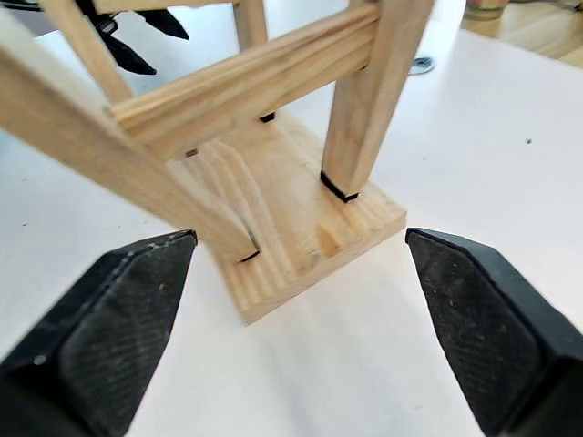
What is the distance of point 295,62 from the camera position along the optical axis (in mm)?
109

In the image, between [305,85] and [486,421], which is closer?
[486,421]

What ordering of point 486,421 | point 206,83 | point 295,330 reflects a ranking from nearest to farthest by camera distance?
point 486,421 → point 206,83 → point 295,330

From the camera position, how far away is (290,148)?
27.4 cm

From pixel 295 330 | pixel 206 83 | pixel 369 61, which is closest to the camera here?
pixel 206 83

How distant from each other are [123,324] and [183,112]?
0.072m

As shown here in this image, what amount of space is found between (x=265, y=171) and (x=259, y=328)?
13.9cm

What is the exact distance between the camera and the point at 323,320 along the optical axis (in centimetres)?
19.2

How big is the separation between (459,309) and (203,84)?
10.4 cm

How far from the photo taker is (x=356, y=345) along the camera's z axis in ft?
0.586

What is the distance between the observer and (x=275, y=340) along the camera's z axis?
187 millimetres

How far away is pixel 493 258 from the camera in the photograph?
65mm

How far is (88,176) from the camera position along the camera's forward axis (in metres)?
0.091

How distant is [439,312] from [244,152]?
9.51 inches

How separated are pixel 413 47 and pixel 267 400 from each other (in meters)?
0.202

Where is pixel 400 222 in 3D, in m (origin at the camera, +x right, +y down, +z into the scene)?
(0.082, -0.005, 0.217)

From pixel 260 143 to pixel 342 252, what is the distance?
15.3 centimetres

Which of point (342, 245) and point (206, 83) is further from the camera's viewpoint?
point (342, 245)

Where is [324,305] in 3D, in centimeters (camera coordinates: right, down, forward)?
(2.0, 5.4, 19.7)

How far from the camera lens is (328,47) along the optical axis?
11.2 cm

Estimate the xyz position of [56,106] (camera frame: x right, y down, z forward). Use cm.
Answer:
(-6.3, -3.2, 7.2)

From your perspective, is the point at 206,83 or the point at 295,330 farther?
the point at 295,330

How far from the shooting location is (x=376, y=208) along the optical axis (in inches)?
8.52
